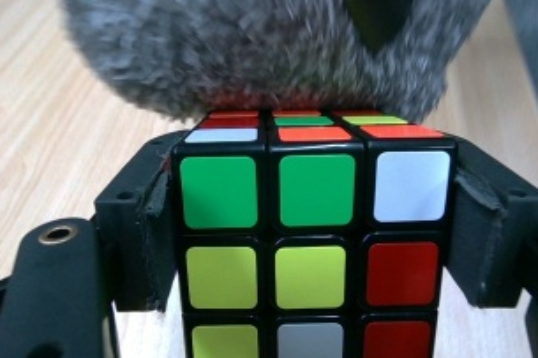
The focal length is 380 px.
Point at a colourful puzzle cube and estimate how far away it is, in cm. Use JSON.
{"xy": [311, 247], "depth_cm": 8.0}
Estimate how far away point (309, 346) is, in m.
0.085
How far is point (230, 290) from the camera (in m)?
0.082
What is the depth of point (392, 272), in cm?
8.2
